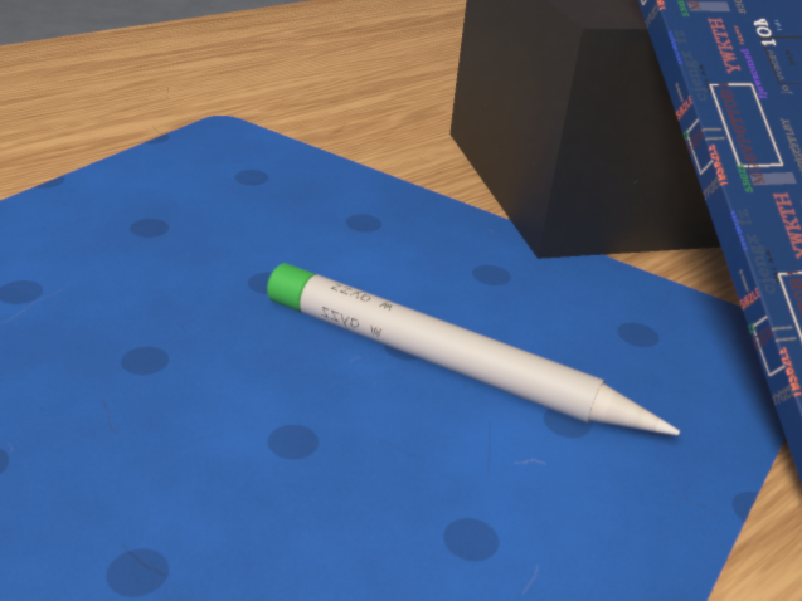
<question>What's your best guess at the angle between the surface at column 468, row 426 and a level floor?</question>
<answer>~0 deg.</answer>
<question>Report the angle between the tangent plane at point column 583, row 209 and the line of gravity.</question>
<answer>~0 deg.</answer>
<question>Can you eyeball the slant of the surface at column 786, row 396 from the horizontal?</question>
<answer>~90 deg.</answer>
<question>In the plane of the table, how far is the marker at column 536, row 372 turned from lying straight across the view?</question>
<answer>~28 deg.</answer>
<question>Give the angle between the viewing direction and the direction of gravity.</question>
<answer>~56 deg.</answer>
